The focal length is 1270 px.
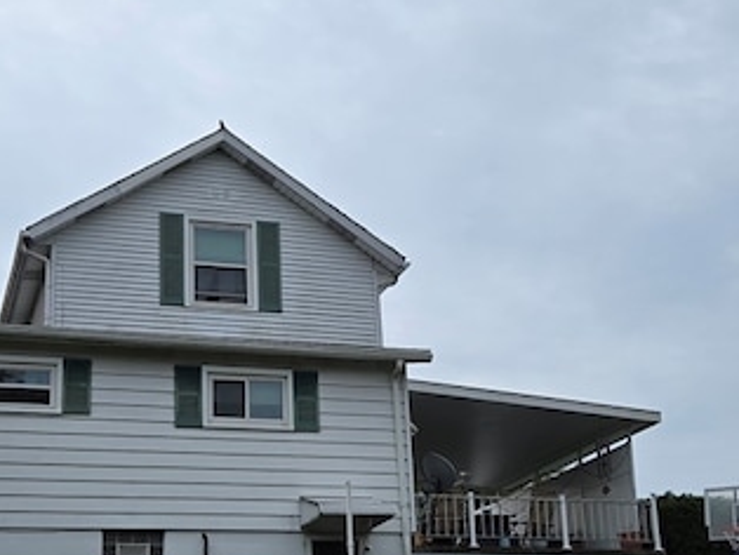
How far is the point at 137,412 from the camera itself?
56.4 feet

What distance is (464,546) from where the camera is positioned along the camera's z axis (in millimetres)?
18523

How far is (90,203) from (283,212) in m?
3.02

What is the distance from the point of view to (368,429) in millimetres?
18236

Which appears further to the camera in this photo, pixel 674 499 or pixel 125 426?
pixel 674 499

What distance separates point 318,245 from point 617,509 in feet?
21.6

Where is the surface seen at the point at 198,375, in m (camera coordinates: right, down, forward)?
(-2.38, 1.37, 17.68)

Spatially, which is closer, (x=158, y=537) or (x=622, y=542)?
(x=158, y=537)

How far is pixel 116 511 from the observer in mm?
16648

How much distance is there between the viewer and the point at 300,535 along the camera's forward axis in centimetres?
1739

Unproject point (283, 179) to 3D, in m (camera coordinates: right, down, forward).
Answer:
(-1.34, -1.50, 19.87)

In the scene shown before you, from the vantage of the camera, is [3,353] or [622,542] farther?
[622,542]

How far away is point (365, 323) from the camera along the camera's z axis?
776 inches

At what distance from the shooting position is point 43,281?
19.6 m

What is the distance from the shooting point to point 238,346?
57.8ft

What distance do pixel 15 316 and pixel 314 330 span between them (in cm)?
552

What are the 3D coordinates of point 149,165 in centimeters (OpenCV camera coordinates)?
(-330, -166, 1918)

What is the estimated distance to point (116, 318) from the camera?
18.3m

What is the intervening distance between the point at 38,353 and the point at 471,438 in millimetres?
8526

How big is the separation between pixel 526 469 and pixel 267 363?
8.91 meters

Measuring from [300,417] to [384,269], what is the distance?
339 centimetres
